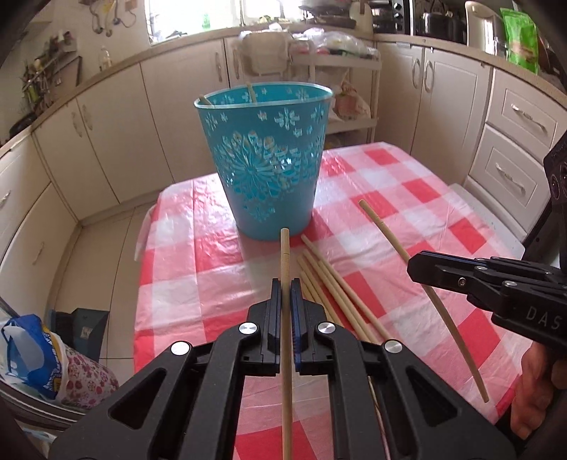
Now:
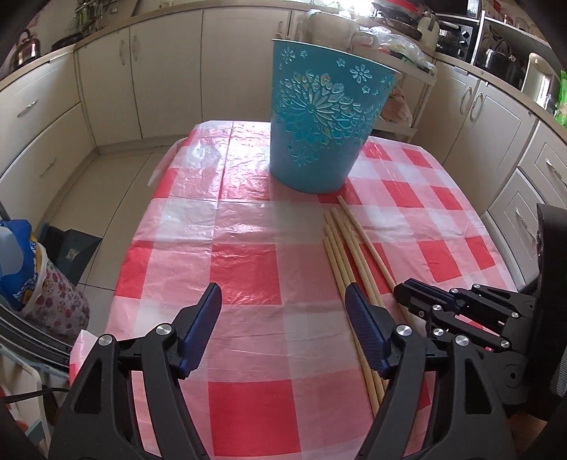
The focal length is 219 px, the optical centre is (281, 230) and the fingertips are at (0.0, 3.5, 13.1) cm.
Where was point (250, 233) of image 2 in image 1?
[232, 300]
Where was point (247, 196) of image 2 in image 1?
[222, 263]
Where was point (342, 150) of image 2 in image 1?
[296, 193]
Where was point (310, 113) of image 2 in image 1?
[252, 173]
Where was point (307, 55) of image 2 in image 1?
[228, 118]
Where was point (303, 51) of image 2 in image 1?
[223, 114]
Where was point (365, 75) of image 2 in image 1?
[292, 119]
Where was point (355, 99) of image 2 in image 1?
[290, 146]
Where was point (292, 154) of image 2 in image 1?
[250, 213]
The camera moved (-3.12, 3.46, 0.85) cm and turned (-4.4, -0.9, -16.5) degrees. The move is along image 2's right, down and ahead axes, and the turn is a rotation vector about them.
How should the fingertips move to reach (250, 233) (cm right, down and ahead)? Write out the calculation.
Same point in image 1: (232, 300)
Lens distortion: too large to triangulate
Depth ≈ 19.8 cm
Right of the camera = (x - centre x) · depth / focal length = (250 - 281) · 19.8 / 219 = -2.8 cm
Down from the camera = (y - centre y) · depth / focal length = (233 - 230) · 19.8 / 219 = 0.3 cm
Offset = (right, down, depth) - fingertips = (-2.8, 0.3, 19.8) - (0.0, 3.5, 13.1) = (-2.8, -3.2, 6.7) cm
Would closing now pinch that exact spot? no
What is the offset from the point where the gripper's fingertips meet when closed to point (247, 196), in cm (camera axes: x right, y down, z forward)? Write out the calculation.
Same point in image 1: (222, 263)
Lens distortion: small
Without the rotation = (222, 263) rotated by (4.4, 0.9, 16.5) degrees = (221, 229)
Shift in y = 229 - 196 = 33 px
Pixels from centre = 229 - 230 = -1 px
Depth = (focal length · move down - pixels from centre · move ahead) / shift = (219 · 3.46 - (-1) · 0.85) / 33 = (757.74 - (-0.85)) / 33 = 758.59 / 33 = 23.0 cm
Right of the camera = (x - centre x) · depth / focal length = (247 - 281) · 23.0 / 219 = -3.6 cm
Down from the camera = (y - centre y) · depth / focal length = (196 - 230) · 23.0 / 219 = -3.6 cm
Offset = (right, down, depth) - fingertips = (-3.6, -3.6, 23.0) - (0.0, 3.5, 13.1) = (-3.6, -7.1, 9.9) cm
Would closing now pinch that exact spot? no
